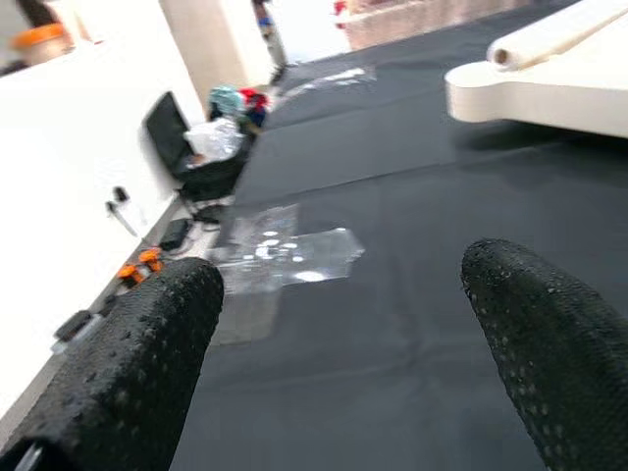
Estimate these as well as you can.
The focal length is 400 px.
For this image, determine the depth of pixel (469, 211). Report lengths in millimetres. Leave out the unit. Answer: 269
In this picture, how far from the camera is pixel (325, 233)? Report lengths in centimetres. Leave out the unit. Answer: 29.1
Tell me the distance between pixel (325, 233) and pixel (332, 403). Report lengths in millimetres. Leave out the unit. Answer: 136
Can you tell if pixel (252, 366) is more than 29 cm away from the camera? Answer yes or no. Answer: No
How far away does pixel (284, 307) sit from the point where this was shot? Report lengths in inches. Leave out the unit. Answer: 9.4
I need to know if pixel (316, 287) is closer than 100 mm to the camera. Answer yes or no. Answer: No
